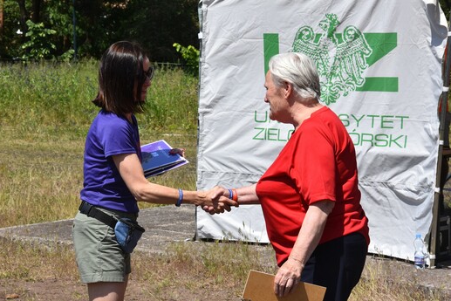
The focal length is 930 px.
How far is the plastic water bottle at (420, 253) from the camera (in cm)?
737.9
